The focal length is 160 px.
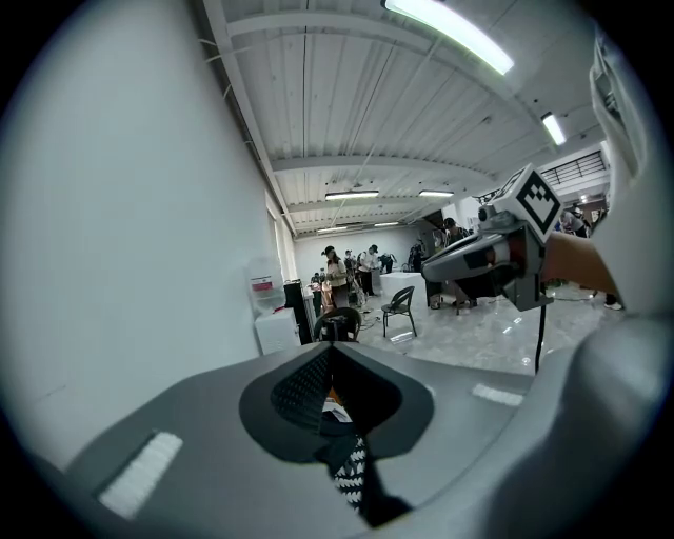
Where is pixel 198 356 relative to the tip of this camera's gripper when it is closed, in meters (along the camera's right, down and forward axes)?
(-0.590, 0.331, 0.394)

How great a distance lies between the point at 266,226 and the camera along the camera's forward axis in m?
2.322

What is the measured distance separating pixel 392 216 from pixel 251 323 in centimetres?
431.5

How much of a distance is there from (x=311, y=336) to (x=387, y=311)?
4.090 ft

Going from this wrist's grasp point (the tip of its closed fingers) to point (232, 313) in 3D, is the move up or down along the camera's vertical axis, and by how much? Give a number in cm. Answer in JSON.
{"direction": "down", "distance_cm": 24.4}

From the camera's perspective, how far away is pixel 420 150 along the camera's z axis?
228.6cm

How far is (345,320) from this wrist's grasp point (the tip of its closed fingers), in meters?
1.566

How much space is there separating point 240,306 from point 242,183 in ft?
4.094

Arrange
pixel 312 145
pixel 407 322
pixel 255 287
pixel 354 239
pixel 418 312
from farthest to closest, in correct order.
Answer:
pixel 354 239 > pixel 418 312 > pixel 407 322 > pixel 312 145 > pixel 255 287

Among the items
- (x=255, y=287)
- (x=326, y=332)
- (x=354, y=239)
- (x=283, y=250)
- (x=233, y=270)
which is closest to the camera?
(x=233, y=270)

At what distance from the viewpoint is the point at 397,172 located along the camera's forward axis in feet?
9.815

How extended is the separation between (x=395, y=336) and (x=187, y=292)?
2.454 metres

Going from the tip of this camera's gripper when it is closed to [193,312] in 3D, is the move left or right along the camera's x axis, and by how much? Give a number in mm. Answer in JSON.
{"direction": "left", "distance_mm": 632}

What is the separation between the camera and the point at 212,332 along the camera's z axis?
650 mm

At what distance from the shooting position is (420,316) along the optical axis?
8.890 ft

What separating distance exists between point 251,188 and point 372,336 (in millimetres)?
2702

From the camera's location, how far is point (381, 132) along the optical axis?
1.868 metres

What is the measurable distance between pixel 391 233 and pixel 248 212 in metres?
3.934

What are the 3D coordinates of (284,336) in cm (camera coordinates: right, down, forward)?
(-38.5, 54.4, 115.6)

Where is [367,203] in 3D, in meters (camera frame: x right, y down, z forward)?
(0.855, -1.652, 3.914)

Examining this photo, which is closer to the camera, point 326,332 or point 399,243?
point 326,332

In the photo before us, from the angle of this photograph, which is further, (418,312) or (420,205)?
(420,205)

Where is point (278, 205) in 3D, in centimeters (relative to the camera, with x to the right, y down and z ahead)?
(-141.4, -156.9, 378.2)

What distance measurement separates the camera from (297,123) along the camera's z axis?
155.1 centimetres

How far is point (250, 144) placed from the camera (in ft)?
5.490

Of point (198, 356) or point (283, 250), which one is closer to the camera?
point (198, 356)

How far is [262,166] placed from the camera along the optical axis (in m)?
2.253
